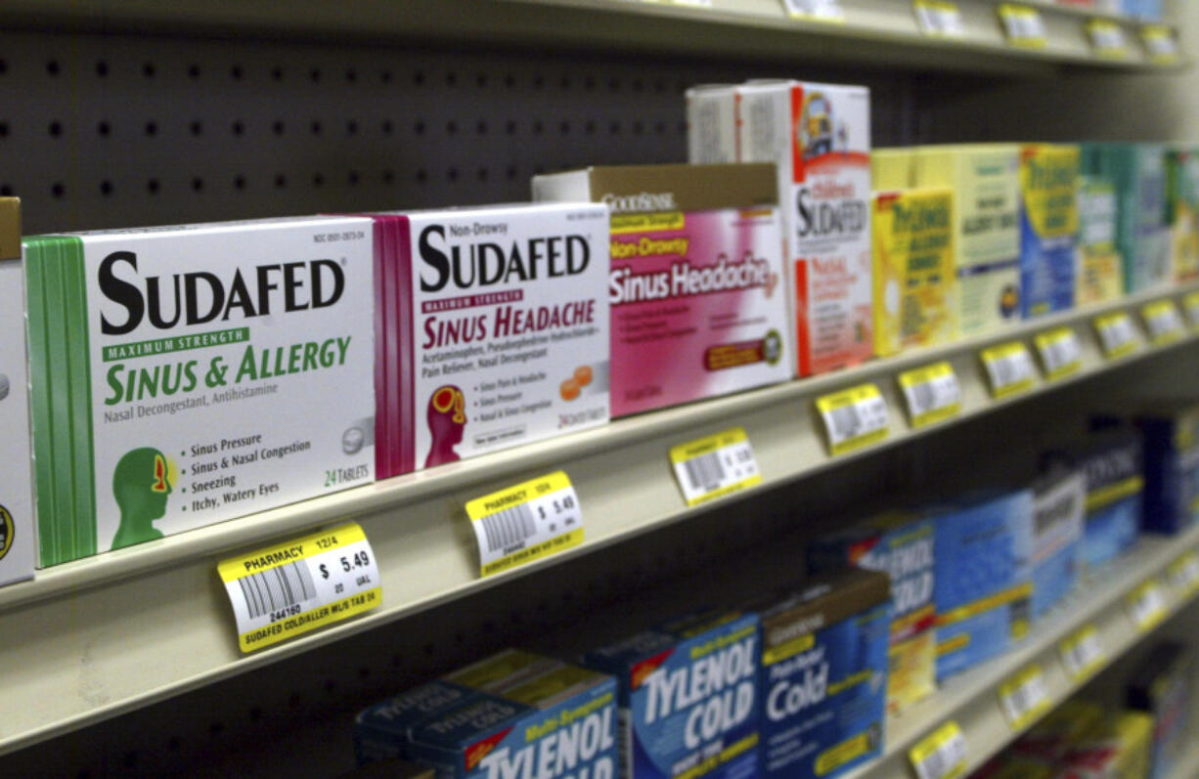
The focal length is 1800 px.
Range to the yellow price tag at [301, 584]?
a) 1.19 m
b) 0.59 m
c) 2.41 m

b

I'd like the distance from the camera to the surface at [55, 102].
a) 0.73 m
b) 0.38 m
c) 0.20 m
d) 1.40 m

a

the depth at the surface at [256, 577]?
a) 0.58 m
b) 0.90 m
c) 1.38 m

a

I wonder if the surface at [164, 627] is further away from the camera than the surface at [438, 411].
a) Yes
b) No

b

Determine the distance from the yellow price tag at [301, 584] to the surface at [55, 102].
a) 0.55 m
b) 0.13 m
c) 0.26 m
d) 0.06 m

c

Estimate the distance that separates the surface at [256, 577] and the surface at [438, 411].
a) 0.34 m
b) 0.19 m
c) 0.11 m

c

